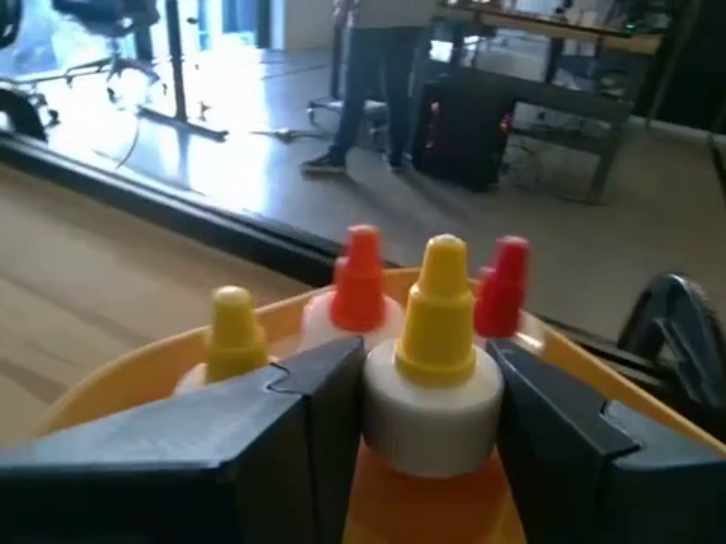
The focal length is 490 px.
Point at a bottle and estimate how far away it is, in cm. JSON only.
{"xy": [430, 375], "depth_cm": 8.5}
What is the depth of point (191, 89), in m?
3.40
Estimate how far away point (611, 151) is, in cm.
264.4
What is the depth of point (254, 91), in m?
3.71
